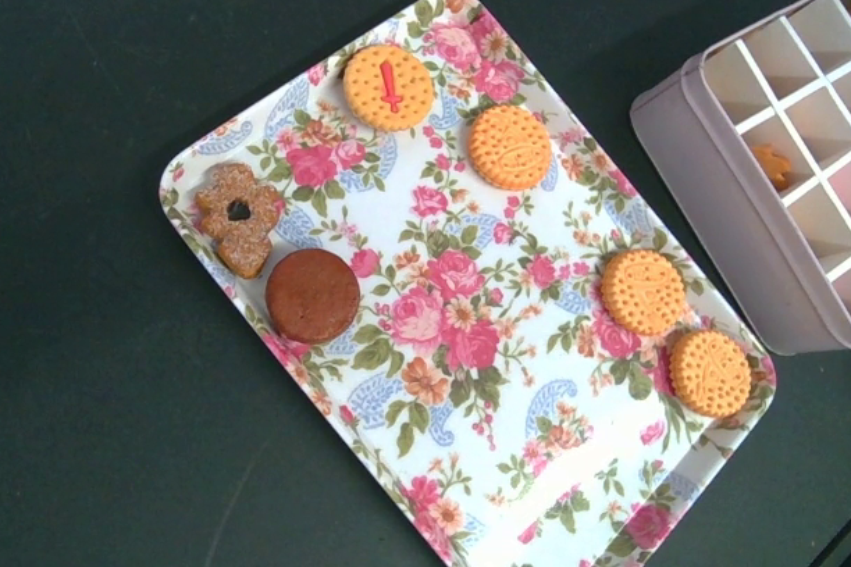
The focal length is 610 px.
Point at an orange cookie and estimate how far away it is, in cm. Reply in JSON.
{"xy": [388, 78], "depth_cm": 31.5}
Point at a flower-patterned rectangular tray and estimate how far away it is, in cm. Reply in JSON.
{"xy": [498, 402], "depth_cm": 30.8}
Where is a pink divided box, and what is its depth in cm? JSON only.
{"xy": [818, 85], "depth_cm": 34.2}
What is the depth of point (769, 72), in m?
0.361
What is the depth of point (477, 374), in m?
0.308
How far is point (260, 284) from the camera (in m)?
0.290
